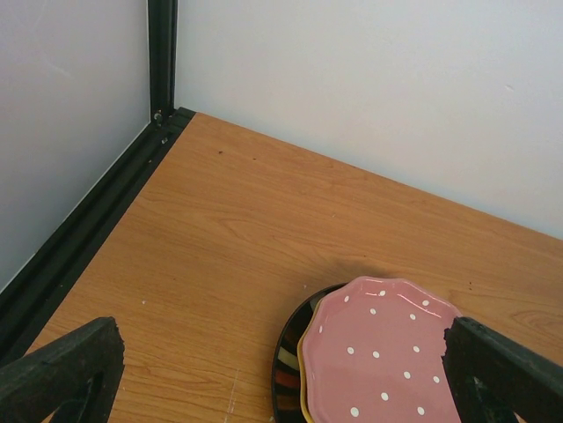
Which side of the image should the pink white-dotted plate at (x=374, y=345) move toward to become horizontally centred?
Left.
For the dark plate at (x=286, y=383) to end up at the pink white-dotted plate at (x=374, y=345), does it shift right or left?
Right.
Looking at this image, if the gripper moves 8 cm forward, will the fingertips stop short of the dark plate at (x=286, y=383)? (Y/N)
Y.
